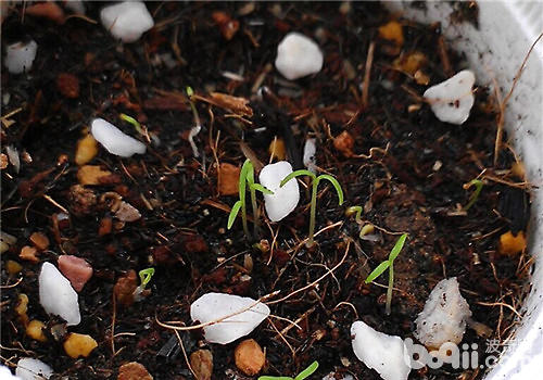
Prompt: depth from camera for the green seedling sprout at pixel 390,267
I need it in centimetres. Leave out the unit.
Response: 18.9

Prompt: What is the real-world size of the green seedling sprout at pixel 390,267 at its longest? I need it in centimetres. Leave out the unit.
Response: 1.3

Prompt: how far away is the pink tinged pebble at pixel 75,270 from the brown stone at pixel 126,288
I need it in centimetres. Leave out the unit.
Response: 0.9

Prompt: From the image, estimate how long the white pebble at pixel 224,309 really is. I need it in centimetres. Leave out the unit.
Response: 1.2

Prompt: Distance, the green seedling sprout at pixel 390,267 to the orange stone at pixel 249,357? I need it in centimetres. Leave out the unit.
Response: 2.6

